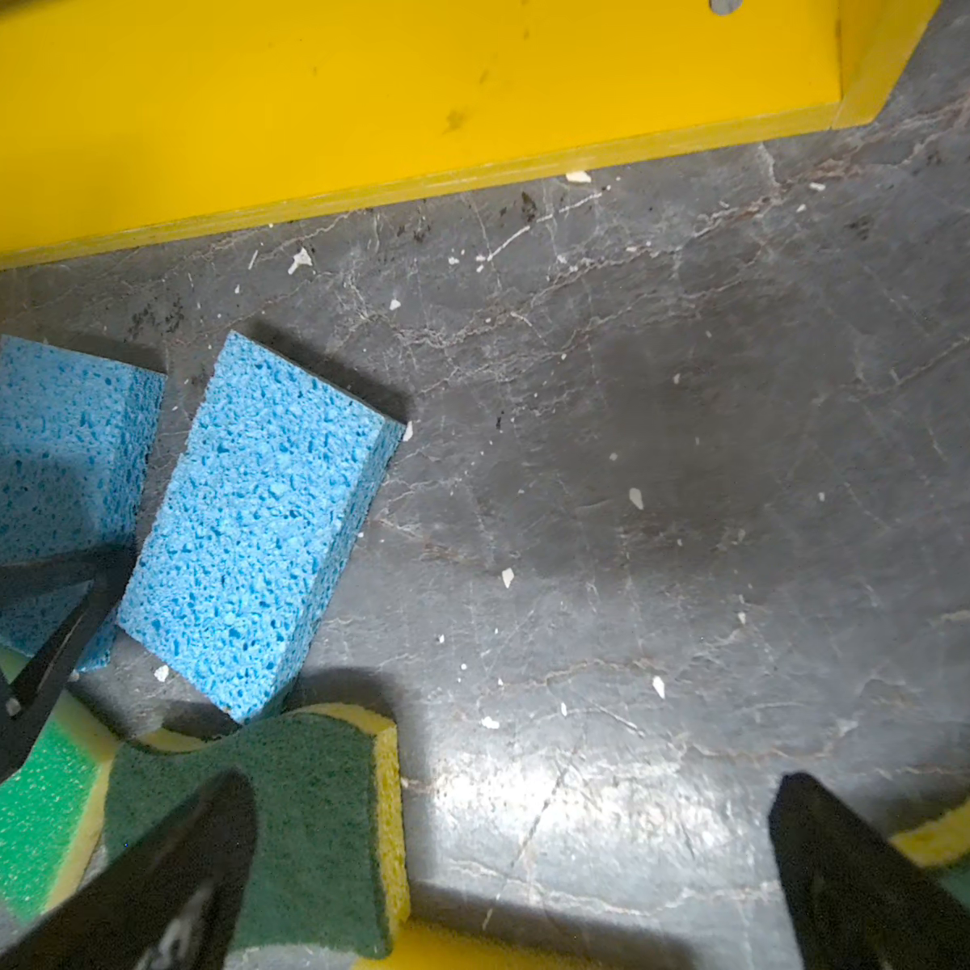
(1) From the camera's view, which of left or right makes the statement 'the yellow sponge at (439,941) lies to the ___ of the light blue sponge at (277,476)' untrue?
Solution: Left.
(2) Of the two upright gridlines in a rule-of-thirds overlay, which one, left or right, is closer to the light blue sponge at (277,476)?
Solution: Left.
